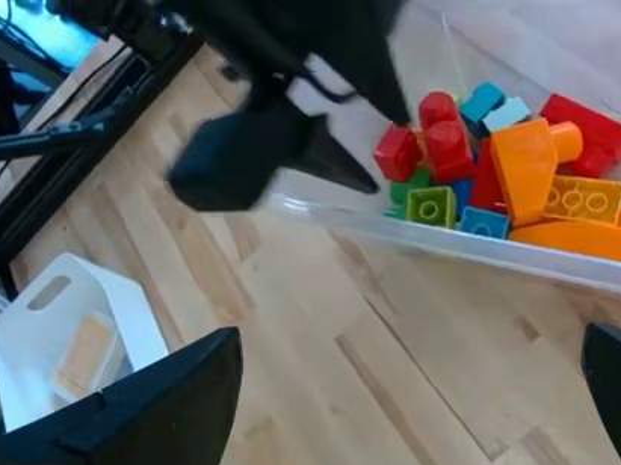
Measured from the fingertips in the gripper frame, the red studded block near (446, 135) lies 1.5 inches right, 0.9 inches up and 10.5 inches forward.
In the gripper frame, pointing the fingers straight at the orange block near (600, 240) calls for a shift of 5.2 inches right and 1.4 inches down.
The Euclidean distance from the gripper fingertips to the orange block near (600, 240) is 9.7 inches.
